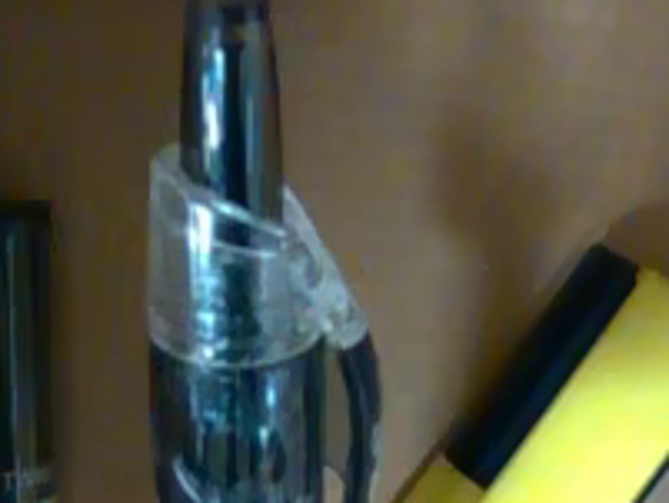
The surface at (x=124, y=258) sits 144 millimetres from the camera.
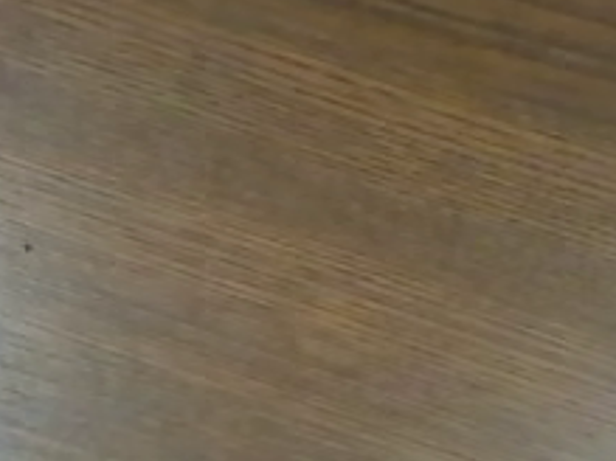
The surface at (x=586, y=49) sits 213 millimetres from the camera.
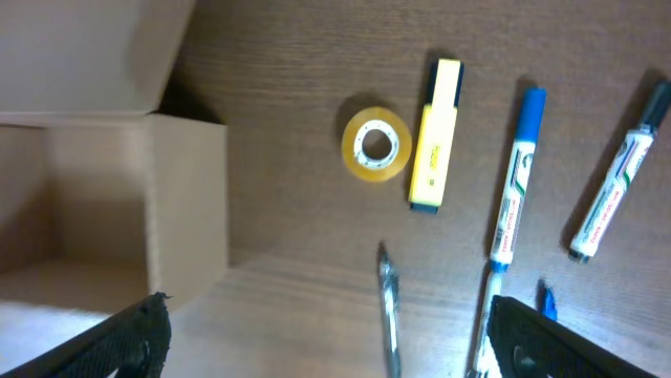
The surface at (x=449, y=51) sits 265 millimetres from the camera.
